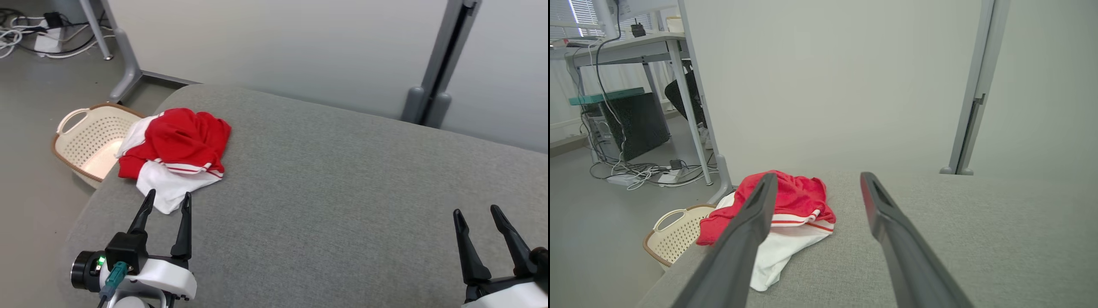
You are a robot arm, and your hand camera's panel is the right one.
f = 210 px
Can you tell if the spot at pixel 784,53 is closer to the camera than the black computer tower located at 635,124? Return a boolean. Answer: True
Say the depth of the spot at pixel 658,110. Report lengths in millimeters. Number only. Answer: 1785
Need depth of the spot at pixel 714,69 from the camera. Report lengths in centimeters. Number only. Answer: 79.8
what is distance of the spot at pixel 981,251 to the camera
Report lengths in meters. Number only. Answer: 0.261
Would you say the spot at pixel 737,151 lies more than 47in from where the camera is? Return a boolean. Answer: False
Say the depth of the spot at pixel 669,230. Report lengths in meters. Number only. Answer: 0.691
